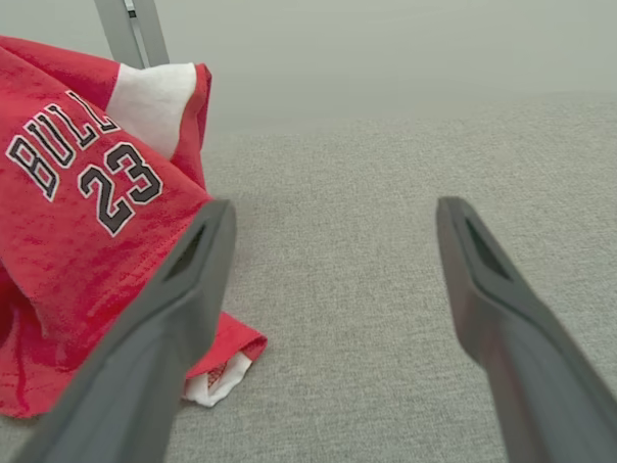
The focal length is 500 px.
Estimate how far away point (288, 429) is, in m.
0.21
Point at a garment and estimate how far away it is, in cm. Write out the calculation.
Location: (42, 193)
Edge pixels: (3, 413), (58, 48)
Size in the image = √((58 - 3)² + (413 - 48)²) = 369 px
Real size ≈ 16.2 cm
Distance from the camera = focal length · real size / size in the image = 500 · 16.2 / 369 = 22.0 cm
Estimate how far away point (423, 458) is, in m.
0.20
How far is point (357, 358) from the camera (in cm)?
23.4
